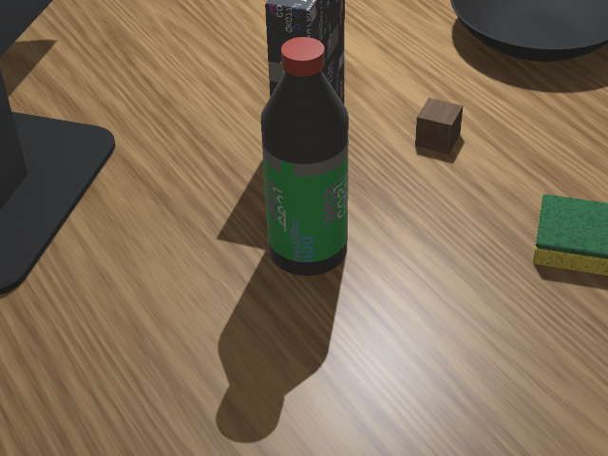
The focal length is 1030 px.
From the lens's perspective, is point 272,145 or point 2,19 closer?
point 272,145

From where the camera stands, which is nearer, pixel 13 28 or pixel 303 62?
pixel 303 62

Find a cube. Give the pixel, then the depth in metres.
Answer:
(438, 125), 0.910 metres

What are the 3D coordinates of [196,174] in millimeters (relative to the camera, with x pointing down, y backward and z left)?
(-48, -912, 96)

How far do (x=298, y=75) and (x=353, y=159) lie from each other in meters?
0.23

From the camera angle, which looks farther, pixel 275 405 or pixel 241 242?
pixel 241 242

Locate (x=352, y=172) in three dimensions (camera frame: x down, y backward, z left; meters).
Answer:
(-0.049, -0.909, -0.043)

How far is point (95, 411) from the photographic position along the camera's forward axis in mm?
720

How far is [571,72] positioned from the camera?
1.02m

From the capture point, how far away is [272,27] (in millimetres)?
821

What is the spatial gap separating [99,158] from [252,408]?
0.31 metres

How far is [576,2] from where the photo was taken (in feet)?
3.58

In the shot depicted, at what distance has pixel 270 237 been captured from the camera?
0.81m

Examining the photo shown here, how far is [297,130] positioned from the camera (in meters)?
0.72

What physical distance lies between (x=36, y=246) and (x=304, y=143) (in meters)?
0.25

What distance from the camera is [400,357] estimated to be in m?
0.75

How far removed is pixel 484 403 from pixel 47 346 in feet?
1.06

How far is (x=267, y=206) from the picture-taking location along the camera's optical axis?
2.607 feet
